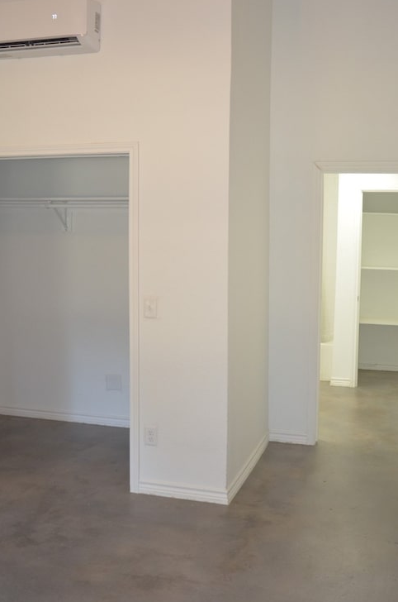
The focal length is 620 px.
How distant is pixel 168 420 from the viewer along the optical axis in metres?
3.65

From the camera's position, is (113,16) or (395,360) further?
(395,360)

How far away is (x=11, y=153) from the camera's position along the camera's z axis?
3.82 meters

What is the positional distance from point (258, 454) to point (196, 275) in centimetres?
152

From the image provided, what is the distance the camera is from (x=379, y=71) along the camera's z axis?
427 centimetres

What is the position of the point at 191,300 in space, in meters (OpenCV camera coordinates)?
(-0.04, 0.00, 3.52)

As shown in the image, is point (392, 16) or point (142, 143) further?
point (392, 16)

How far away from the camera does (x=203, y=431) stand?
3.58m

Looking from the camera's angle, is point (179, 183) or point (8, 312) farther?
point (8, 312)

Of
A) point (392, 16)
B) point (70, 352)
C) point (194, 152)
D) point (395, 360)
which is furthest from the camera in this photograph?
point (395, 360)

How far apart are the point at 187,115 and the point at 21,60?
1.13m

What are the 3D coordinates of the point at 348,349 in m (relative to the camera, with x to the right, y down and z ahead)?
(1.51, 0.49, 6.21)

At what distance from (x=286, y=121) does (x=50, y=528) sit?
10.1 feet

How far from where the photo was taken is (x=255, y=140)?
4.05 meters

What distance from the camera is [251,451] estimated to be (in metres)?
4.17

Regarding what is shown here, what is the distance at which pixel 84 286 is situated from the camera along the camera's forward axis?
4.99 m

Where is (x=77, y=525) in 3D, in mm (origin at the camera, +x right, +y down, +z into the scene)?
(-638, 1177, 3339)

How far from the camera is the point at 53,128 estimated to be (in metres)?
3.70

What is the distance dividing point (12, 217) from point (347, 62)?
287 cm

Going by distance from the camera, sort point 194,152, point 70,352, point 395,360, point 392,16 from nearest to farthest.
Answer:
point 194,152 → point 392,16 → point 70,352 → point 395,360

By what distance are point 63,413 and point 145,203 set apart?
7.58ft

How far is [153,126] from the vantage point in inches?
138

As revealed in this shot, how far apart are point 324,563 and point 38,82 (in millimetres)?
3081
